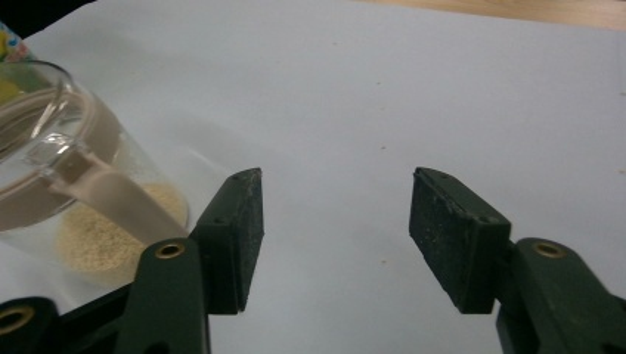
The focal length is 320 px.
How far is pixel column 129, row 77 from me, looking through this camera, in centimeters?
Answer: ~35.7 centimeters
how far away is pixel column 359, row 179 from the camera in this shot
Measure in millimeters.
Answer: ~213 millimeters
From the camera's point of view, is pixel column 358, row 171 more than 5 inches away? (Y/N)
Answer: Y
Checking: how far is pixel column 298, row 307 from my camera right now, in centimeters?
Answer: ~17.0 centimeters
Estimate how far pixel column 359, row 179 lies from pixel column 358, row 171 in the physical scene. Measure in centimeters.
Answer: ~0.6 centimeters
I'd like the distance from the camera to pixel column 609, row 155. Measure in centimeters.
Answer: ~18.9 centimeters
